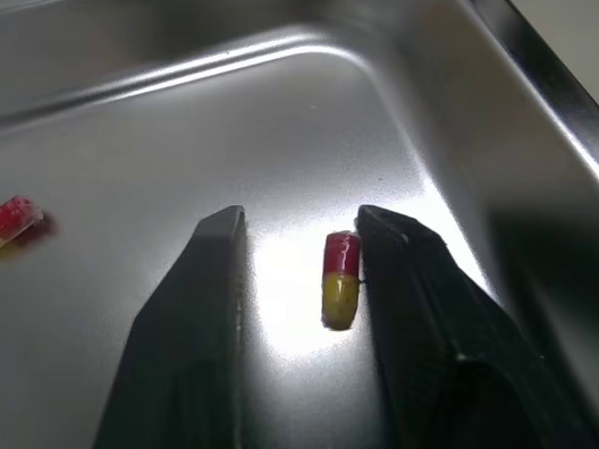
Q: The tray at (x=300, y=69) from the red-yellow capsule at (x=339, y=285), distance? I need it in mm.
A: Around 66 millimeters, point to point.
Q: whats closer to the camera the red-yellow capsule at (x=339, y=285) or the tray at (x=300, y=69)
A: The red-yellow capsule is closer.
